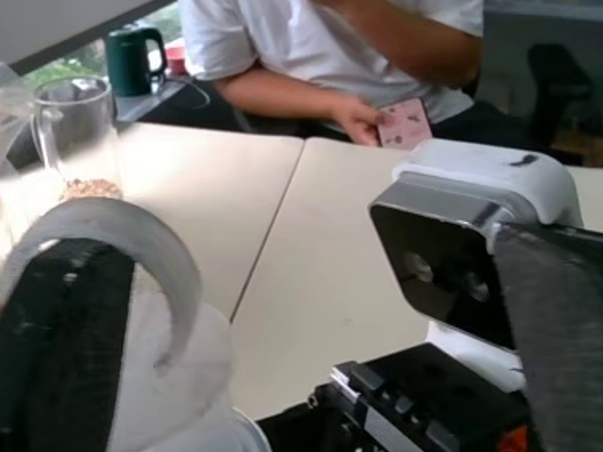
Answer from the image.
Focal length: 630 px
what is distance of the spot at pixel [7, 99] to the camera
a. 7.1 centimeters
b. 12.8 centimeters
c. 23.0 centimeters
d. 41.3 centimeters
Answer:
d.
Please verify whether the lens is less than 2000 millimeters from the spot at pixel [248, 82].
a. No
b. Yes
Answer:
b.
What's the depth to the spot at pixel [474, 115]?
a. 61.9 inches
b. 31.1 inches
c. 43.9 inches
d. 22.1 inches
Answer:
c.
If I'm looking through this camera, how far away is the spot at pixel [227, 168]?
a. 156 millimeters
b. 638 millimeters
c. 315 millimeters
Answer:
b.
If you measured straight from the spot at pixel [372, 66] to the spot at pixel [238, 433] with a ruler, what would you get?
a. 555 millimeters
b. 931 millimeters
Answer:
b.
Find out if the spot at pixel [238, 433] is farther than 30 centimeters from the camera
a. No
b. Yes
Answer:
a.
